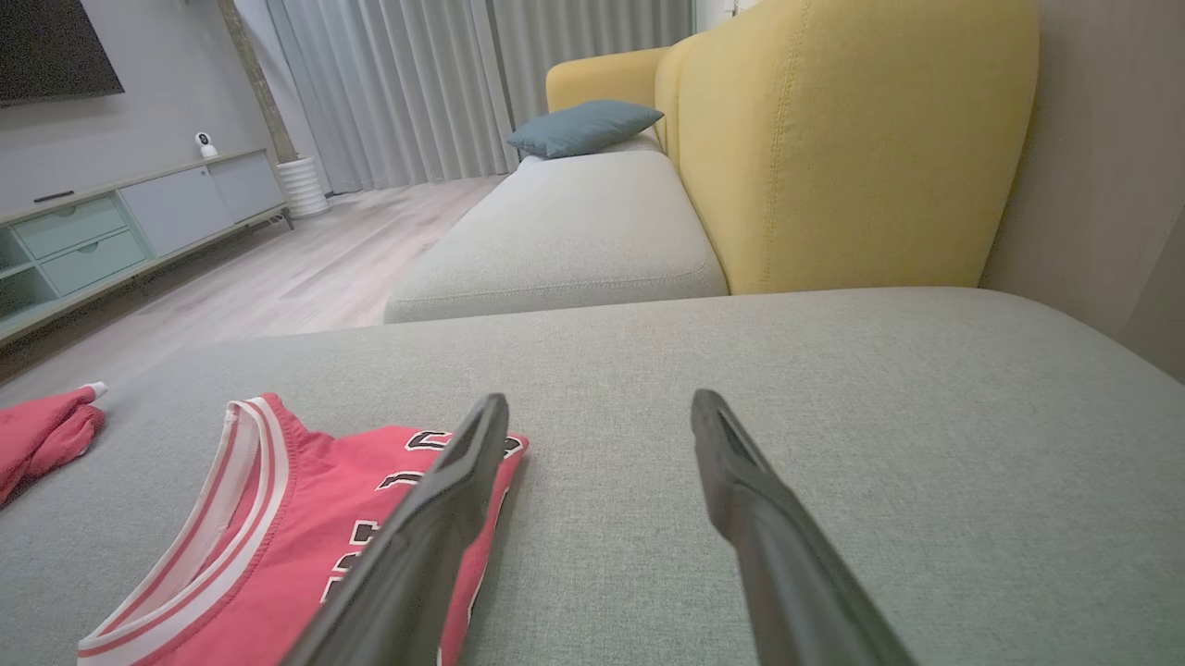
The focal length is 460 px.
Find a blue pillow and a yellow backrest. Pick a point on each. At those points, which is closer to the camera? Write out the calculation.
Blue pillow: pixel (569, 132), depth: about 162.1 cm
Yellow backrest: pixel (849, 103), depth: about 48.3 cm
Depths: 48.3 < 162.1
Closer: yellow backrest
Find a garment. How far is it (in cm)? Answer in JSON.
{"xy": [302, 491], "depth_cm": 27.5}
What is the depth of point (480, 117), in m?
3.491
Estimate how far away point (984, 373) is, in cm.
33.5
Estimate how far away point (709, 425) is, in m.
0.097
